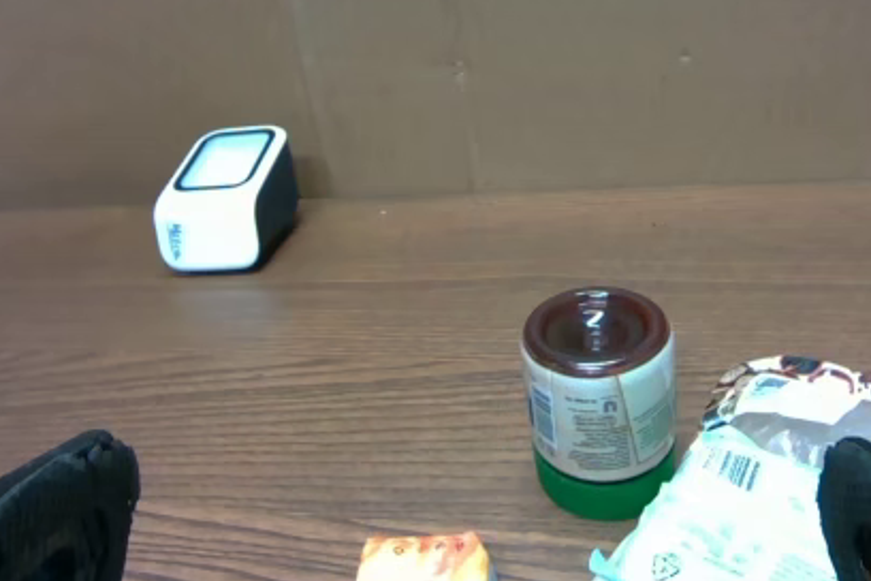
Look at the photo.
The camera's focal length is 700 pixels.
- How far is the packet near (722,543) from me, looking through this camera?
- 22.7 cm
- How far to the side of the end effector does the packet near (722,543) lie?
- right: 7.6 cm
